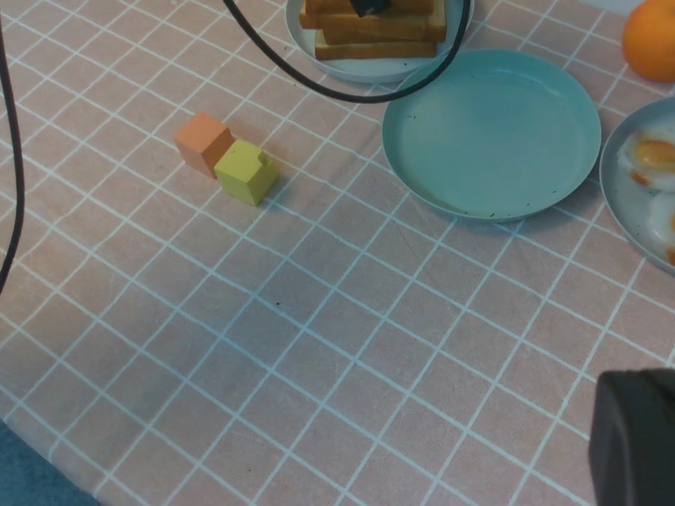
**Question:** In terms of depth, which comes first from the camera: the spot at [441, 209] or the spot at [612, 40]?
**Answer:** It's the spot at [441, 209].

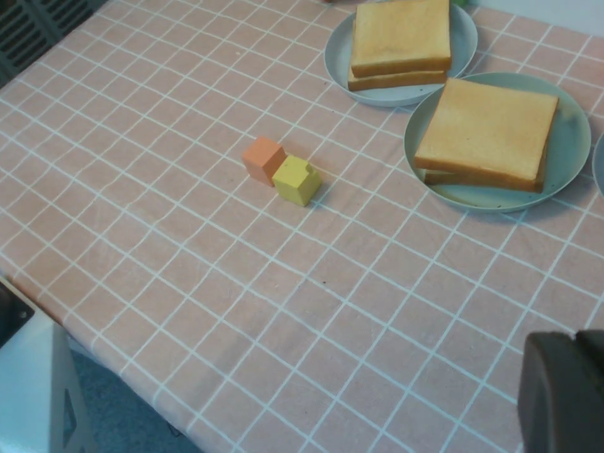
**Question:** In terms of depth, which comes first from the camera: the spot at [133, 48] or the spot at [243, 398]?
**Answer:** It's the spot at [243, 398].

